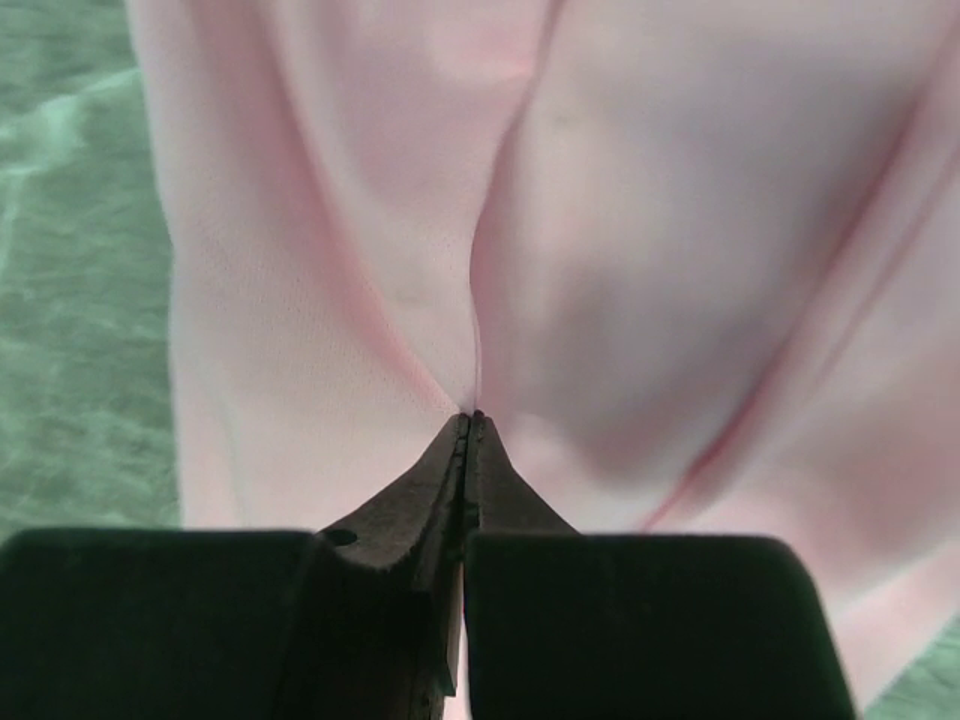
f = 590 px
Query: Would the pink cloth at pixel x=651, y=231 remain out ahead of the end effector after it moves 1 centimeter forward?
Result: yep
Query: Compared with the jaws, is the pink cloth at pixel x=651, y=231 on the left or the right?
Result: Going by the photo, right.
